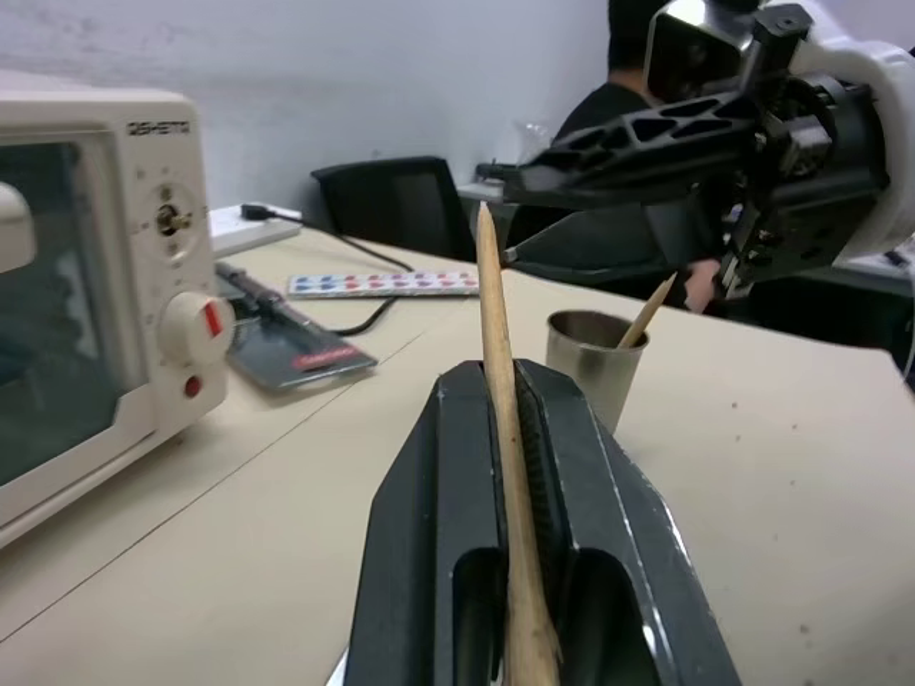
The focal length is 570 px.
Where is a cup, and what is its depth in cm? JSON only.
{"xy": [595, 368], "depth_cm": 36.7}
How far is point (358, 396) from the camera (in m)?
0.437
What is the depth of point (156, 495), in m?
0.321
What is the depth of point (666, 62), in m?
0.197
